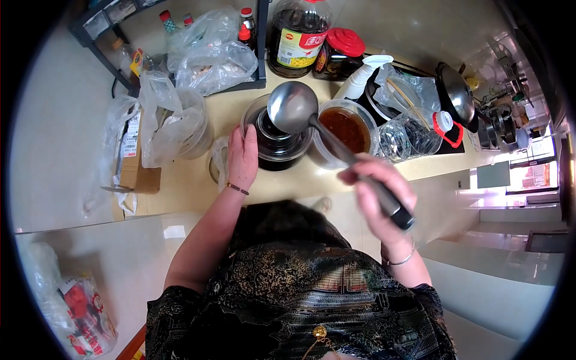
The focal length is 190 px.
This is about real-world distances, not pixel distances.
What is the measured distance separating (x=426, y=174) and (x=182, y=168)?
0.90 metres

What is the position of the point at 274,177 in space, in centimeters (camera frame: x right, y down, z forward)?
(-5.1, -0.9, 52.4)

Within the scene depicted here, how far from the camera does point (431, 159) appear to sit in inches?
25.74

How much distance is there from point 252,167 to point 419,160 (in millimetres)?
681

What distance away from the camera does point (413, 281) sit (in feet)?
0.78

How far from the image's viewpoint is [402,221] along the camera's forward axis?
0.17 metres

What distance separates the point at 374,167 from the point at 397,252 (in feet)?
0.47

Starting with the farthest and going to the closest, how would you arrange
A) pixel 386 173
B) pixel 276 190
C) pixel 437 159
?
pixel 437 159 > pixel 276 190 > pixel 386 173

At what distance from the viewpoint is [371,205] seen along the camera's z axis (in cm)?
18.1

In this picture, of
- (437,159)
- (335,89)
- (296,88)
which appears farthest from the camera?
(437,159)

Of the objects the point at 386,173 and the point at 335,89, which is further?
the point at 335,89

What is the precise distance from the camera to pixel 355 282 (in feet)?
0.67

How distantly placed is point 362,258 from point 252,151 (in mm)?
252

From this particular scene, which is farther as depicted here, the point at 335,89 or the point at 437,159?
the point at 437,159

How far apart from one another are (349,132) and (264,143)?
23.9 centimetres

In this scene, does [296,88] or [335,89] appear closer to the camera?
[296,88]

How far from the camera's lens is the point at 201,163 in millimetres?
494

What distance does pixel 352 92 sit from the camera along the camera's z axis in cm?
48.4

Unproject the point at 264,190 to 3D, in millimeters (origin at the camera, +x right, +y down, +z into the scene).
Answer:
(-77, 25, 513)

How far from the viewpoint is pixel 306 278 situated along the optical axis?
208 millimetres

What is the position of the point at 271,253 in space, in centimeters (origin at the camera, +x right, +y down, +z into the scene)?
(-2.8, 9.7, 23.5)

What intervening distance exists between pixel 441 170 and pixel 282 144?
0.77m

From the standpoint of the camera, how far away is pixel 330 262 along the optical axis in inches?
9.15
